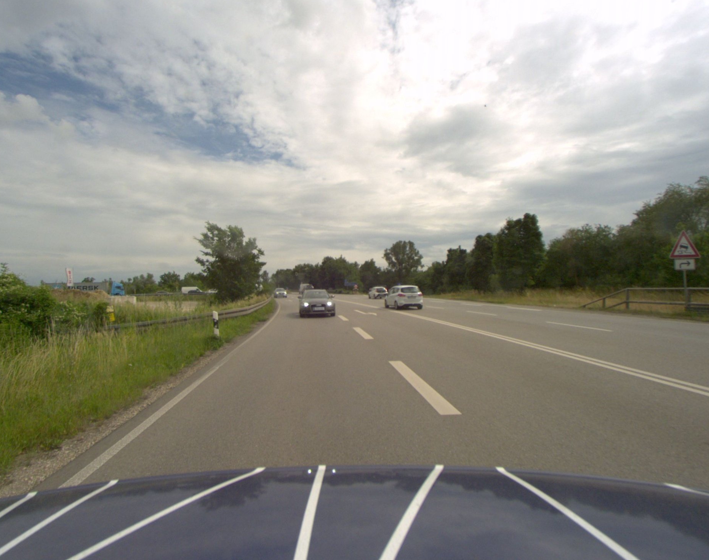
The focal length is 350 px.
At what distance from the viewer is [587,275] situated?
135 ft

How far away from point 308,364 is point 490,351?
4488mm

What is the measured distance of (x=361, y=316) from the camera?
744 inches

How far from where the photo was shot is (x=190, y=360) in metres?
7.48

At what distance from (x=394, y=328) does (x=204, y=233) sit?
23914 mm

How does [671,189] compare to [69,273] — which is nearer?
[671,189]

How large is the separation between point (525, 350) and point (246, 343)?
752cm

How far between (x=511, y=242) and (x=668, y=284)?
1217cm

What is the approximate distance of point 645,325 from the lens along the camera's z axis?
43.1 feet

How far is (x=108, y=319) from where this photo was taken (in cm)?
1088

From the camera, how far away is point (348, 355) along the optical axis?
8.35 metres

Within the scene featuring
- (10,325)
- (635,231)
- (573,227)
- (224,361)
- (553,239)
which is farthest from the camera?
(553,239)

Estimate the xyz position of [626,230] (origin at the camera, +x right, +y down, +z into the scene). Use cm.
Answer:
(2584, -469, 3618)

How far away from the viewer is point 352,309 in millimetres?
24692

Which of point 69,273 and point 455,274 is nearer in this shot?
point 455,274

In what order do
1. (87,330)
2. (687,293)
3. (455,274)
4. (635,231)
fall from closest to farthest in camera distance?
(87,330)
(687,293)
(635,231)
(455,274)

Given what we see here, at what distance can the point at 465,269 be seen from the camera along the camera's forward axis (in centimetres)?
5693

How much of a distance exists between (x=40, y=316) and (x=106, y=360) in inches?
255

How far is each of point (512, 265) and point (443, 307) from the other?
570 inches

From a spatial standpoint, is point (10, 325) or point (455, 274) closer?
point (10, 325)

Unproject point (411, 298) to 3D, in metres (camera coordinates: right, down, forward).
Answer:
(3.18, 1.08, 20.44)

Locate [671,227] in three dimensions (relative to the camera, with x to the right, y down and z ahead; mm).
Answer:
(28085, -4588, 34126)

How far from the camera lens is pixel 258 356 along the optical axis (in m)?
8.33
